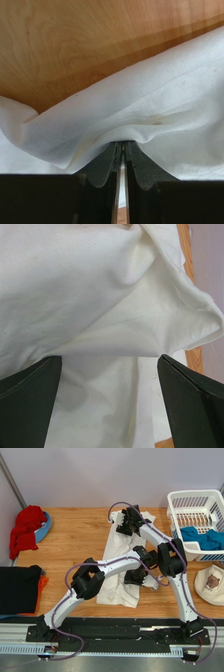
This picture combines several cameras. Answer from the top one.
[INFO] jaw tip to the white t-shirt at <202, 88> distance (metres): 0.067
